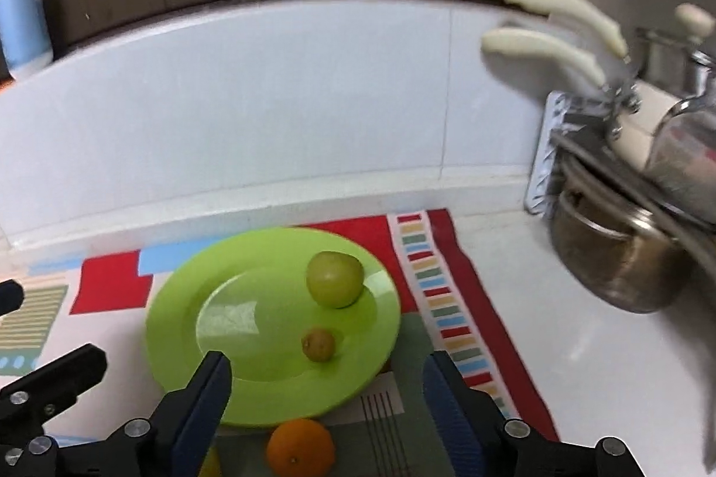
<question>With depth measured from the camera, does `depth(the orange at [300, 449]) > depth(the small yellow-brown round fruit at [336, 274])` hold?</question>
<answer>no</answer>
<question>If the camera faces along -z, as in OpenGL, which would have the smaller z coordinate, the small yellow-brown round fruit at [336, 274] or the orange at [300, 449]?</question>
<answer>the small yellow-brown round fruit</answer>
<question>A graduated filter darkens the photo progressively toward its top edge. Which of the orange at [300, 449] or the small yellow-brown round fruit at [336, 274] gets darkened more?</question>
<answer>the small yellow-brown round fruit</answer>
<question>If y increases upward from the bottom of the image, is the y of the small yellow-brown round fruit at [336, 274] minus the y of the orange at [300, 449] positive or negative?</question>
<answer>positive</answer>
